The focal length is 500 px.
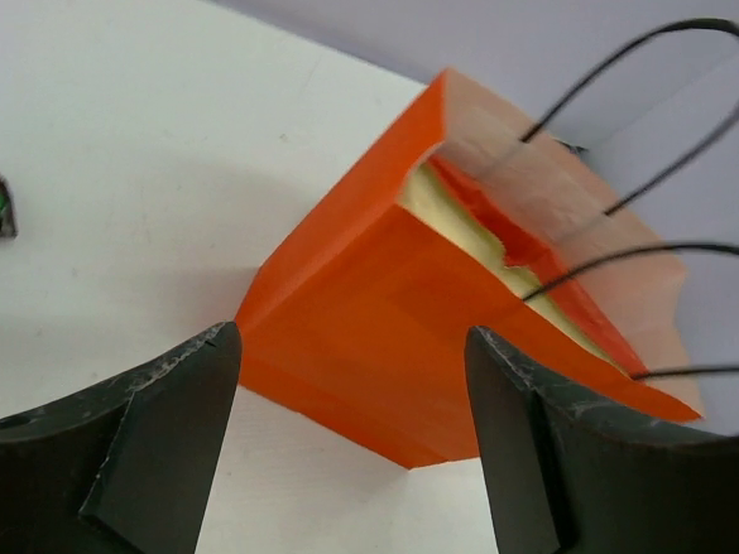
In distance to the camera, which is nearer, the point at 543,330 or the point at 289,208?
the point at 543,330

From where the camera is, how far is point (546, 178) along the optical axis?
30.7 centimetres

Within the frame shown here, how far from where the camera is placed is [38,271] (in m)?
0.36

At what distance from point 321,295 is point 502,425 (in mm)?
169

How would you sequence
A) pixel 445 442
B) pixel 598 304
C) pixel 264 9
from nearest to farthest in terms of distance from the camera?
1. pixel 598 304
2. pixel 445 442
3. pixel 264 9

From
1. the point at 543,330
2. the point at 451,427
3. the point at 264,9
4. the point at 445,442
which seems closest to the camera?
the point at 543,330

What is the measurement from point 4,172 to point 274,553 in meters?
0.36

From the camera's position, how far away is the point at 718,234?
0.76 metres

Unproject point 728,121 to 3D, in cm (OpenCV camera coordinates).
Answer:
(55.4, -24.0, 76.0)

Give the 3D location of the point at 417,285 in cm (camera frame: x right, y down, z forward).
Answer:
(2.3, 0.4, 23.3)

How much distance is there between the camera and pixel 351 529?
409mm

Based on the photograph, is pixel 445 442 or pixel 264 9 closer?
pixel 445 442

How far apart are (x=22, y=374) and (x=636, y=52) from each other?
85.2 cm

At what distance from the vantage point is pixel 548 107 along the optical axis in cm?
82.5

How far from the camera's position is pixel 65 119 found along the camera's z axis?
418mm

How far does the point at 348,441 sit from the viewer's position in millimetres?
438

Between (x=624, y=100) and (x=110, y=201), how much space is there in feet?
2.64

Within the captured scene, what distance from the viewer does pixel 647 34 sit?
0.64 meters

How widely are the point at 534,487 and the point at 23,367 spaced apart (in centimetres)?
36.3

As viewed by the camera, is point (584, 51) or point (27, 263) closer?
point (27, 263)

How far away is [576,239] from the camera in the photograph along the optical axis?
317mm

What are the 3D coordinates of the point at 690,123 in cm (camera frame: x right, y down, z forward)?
(52.6, -25.2, 80.6)

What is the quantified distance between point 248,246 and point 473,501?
12.97 inches
